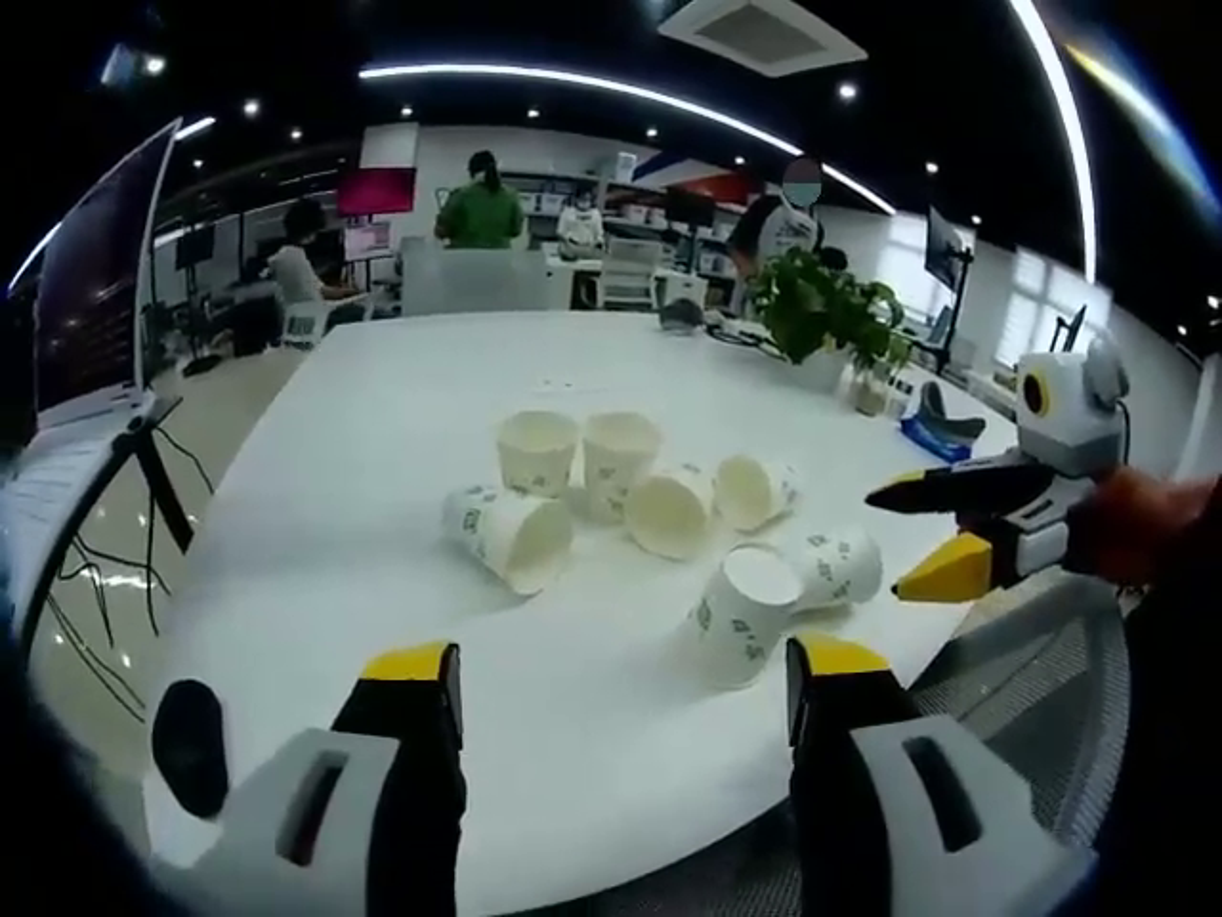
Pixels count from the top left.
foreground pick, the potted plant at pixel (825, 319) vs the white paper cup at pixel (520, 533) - the white paper cup
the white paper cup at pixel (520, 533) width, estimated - 0.061 meters
